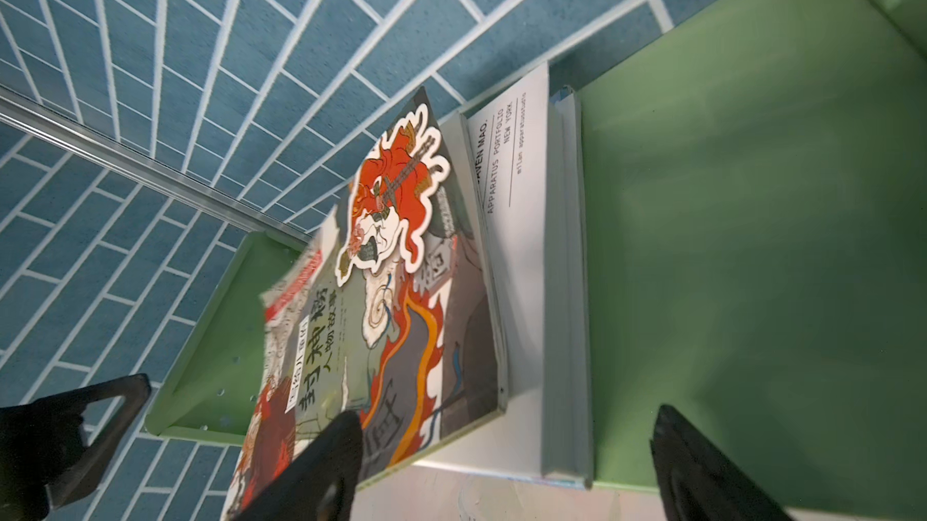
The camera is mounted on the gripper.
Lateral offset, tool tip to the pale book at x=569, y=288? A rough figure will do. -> About 3 centimeters to the right, I think.
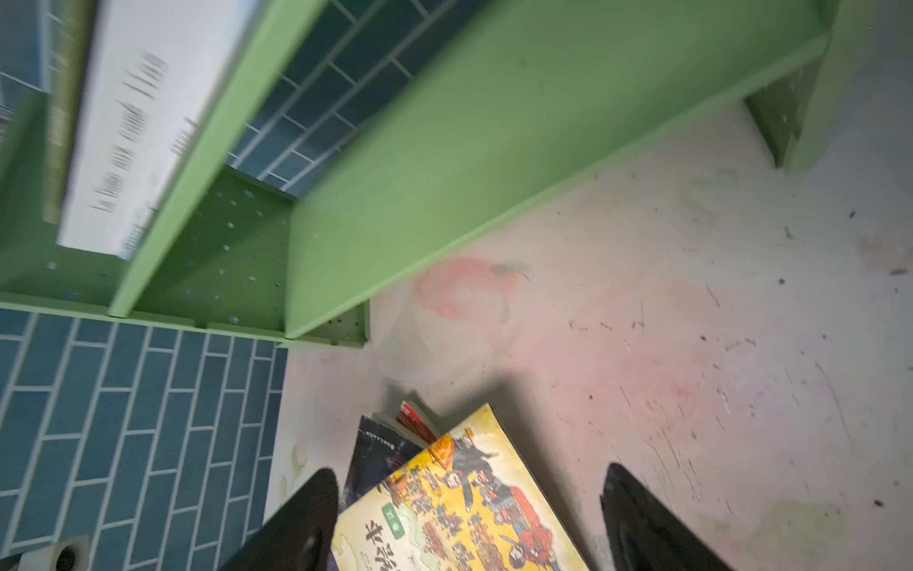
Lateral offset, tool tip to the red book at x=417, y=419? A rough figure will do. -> About 5 centimeters to the left, I think.
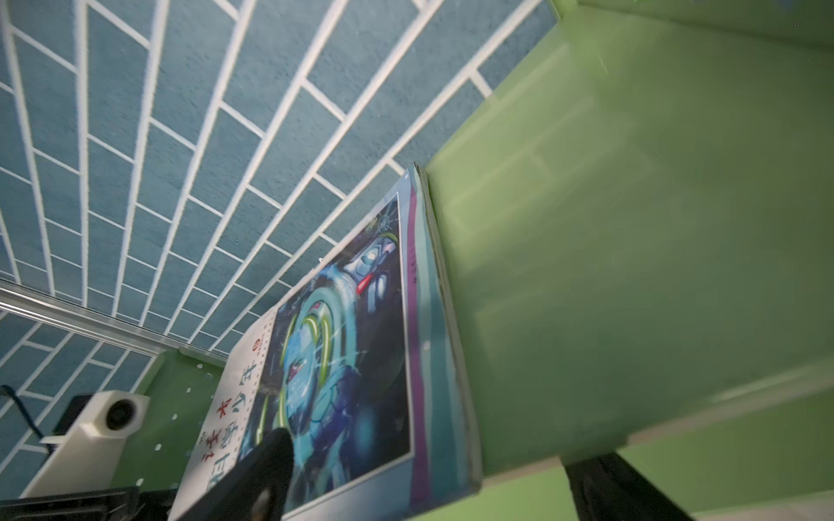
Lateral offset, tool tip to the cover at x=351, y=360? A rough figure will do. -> About 4 centimeters to the left, I think.
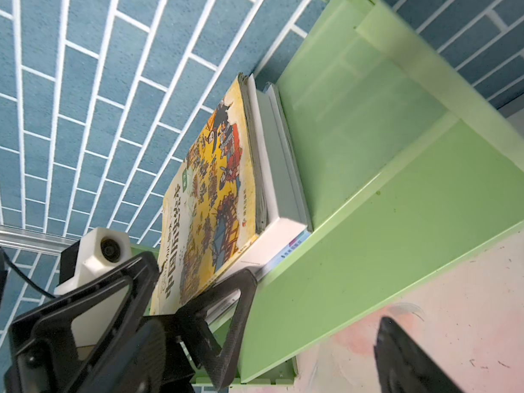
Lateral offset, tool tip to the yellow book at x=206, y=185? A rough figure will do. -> About 6 centimeters to the left, I think.
